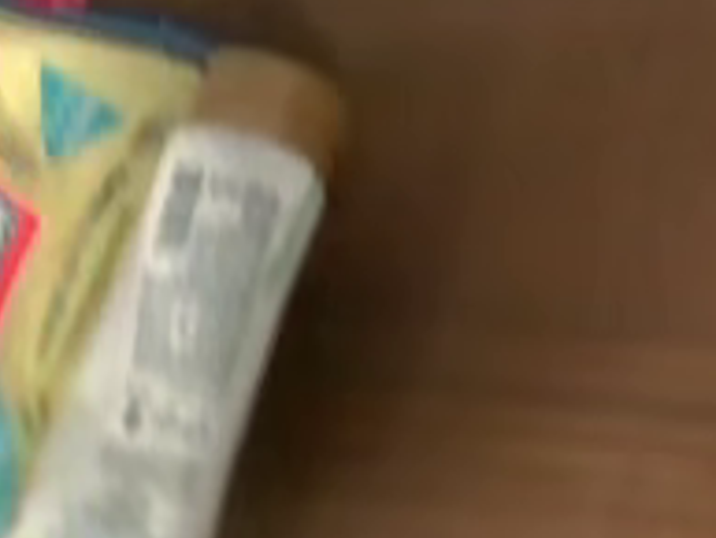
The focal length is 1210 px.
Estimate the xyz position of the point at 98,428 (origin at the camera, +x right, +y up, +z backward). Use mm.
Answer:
(-69, -42, -323)

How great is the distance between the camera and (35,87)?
14.71 inches

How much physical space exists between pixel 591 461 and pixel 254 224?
0.359 feet

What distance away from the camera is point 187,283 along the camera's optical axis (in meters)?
0.328

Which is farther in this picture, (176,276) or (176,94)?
(176,94)

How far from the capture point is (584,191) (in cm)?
34.5

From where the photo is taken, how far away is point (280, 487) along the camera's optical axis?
1.144 ft

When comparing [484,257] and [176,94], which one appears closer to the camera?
[484,257]

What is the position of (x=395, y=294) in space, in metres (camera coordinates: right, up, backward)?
(0.011, -0.007, -0.358)

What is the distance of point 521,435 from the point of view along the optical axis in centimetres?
32.6

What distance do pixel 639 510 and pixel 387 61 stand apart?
0.537ft

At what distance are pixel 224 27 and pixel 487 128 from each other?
115 mm

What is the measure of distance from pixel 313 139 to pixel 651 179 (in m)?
0.097

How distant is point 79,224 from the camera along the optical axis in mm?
373

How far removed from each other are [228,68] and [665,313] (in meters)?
0.143

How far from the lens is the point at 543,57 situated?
14.46 inches

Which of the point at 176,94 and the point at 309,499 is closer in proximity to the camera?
the point at 309,499

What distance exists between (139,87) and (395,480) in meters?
0.152

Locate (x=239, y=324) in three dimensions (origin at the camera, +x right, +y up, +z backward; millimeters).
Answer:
(-32, -14, -326)

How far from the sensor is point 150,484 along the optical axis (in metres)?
0.313

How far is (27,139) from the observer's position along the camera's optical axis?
368mm
